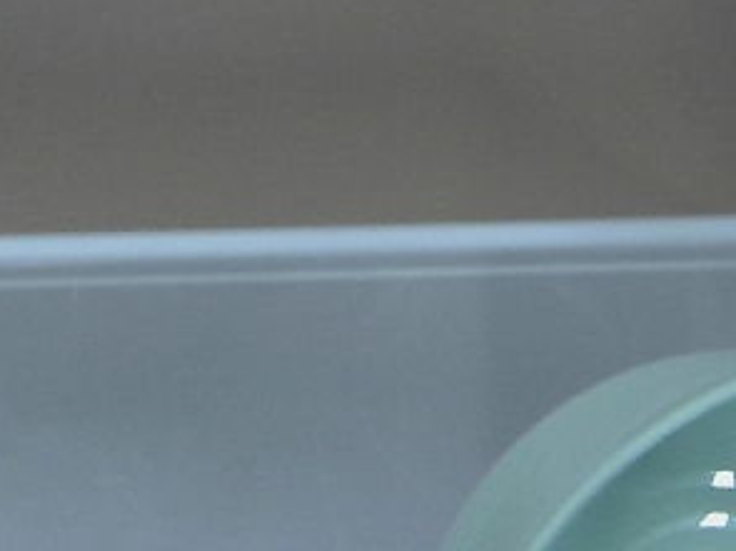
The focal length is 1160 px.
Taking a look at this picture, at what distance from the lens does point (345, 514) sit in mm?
330

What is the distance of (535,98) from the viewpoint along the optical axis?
1.068ft

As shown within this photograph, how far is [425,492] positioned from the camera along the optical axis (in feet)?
1.08

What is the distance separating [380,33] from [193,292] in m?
0.09

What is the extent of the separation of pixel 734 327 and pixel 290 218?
12.8 centimetres

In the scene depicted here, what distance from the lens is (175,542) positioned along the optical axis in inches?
12.97

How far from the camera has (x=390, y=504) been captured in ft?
1.08

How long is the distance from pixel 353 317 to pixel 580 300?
64mm

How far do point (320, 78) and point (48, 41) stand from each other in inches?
3.04

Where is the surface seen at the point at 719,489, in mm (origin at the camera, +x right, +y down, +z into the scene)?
(67, 40, 228)

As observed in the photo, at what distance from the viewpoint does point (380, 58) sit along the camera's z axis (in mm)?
323

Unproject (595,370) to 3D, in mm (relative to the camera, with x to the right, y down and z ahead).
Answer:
(63, 26, 330)

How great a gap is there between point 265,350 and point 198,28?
9.2 centimetres

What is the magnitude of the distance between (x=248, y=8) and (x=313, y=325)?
0.298 ft

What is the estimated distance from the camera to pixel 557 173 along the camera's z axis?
1.074 ft

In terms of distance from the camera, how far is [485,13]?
12.73 inches

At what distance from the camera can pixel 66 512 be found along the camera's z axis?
1.076ft

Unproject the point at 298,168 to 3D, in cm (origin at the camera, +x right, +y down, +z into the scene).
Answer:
(-2.0, -3.0, 32.4)
